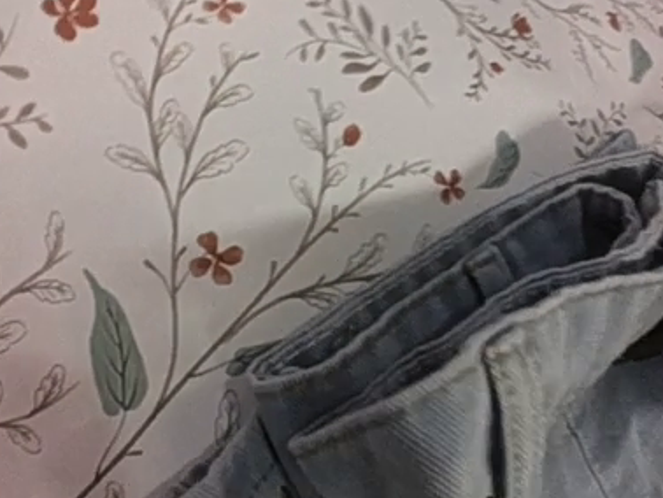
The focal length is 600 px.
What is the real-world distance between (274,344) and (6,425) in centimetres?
7.3

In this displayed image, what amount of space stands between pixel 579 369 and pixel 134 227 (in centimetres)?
12.3

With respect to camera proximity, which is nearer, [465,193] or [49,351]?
[49,351]

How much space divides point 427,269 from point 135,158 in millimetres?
84

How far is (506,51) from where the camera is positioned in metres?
0.221

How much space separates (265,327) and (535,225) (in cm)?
8.9

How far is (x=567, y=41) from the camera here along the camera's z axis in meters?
0.243

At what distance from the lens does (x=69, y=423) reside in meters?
0.131

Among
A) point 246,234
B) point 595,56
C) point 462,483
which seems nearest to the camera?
point 462,483

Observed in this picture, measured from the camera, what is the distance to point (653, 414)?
0.196 m

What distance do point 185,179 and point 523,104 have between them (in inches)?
5.39

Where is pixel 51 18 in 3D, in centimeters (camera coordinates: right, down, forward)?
(-7.7, -6.1, 14.3)

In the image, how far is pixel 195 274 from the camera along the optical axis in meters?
0.152

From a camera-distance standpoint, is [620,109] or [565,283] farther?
[620,109]

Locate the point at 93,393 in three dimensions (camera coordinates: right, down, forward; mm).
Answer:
(-58, 35, 135)

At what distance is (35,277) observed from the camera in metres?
0.133

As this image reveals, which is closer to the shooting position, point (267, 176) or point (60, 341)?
point (60, 341)

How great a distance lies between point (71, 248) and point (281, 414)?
6.5 centimetres

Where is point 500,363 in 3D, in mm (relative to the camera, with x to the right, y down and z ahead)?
(35, 24, 120)

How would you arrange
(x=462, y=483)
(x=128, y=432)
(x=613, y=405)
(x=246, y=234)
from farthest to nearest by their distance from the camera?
(x=613, y=405) → (x=246, y=234) → (x=128, y=432) → (x=462, y=483)

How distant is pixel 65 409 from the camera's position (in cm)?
13.1

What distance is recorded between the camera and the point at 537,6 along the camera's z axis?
0.238m

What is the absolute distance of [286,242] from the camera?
0.165m
